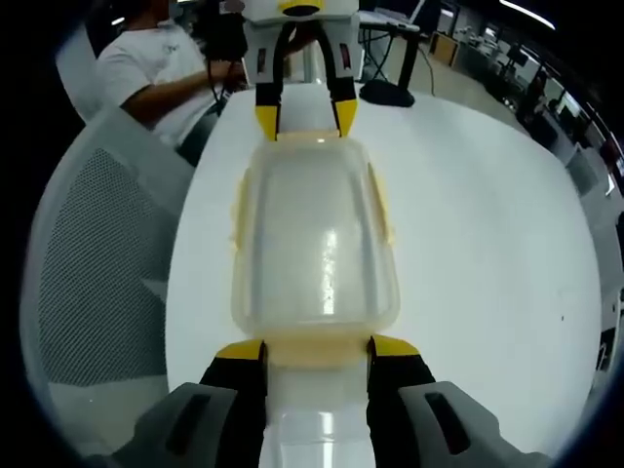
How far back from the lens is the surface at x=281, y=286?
151 mm
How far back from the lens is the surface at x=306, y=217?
177 mm
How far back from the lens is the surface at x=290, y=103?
287 mm
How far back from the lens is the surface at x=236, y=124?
270 mm
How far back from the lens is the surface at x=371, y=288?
173 mm
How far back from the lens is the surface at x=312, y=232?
170 mm
